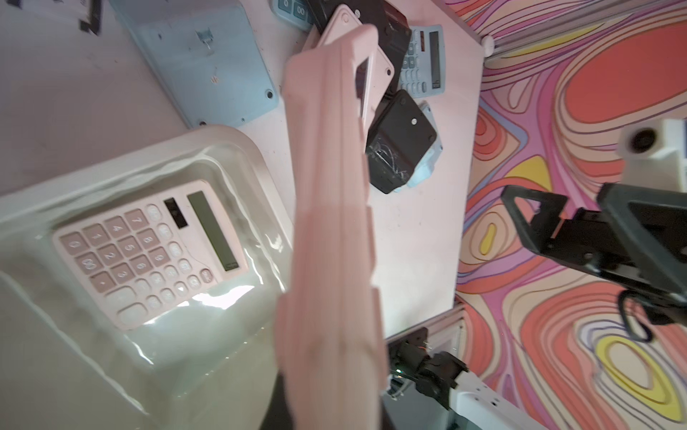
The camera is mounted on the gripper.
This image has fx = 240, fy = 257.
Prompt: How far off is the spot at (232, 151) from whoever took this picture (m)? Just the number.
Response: 0.191

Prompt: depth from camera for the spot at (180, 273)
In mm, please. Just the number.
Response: 281

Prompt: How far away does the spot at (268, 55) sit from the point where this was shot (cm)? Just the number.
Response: 32.5

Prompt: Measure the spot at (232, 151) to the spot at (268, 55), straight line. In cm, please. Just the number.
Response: 20.3

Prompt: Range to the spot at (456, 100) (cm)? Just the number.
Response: 60.9

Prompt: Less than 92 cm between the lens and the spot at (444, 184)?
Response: Yes

